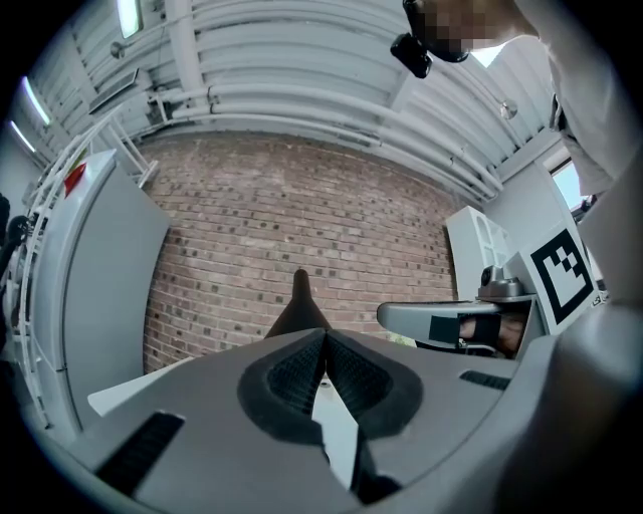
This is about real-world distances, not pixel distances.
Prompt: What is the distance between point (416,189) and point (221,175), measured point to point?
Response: 1.699 meters

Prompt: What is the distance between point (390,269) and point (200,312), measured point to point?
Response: 1.160 meters

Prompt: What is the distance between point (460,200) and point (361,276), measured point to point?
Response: 1.831 meters

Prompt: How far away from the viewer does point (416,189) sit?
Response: 1.286 meters

